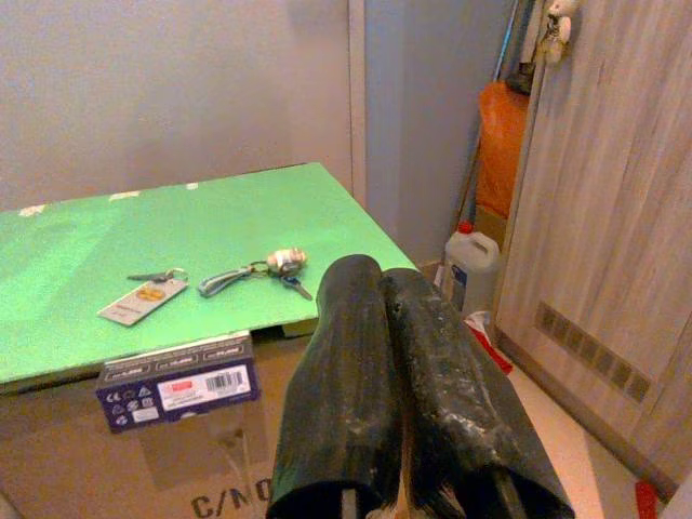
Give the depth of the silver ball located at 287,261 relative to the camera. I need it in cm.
48.2
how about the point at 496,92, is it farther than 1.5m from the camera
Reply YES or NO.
NO
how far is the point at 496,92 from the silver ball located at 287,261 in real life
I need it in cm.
78.2
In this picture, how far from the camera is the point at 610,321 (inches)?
30.7
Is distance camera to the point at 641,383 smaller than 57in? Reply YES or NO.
YES
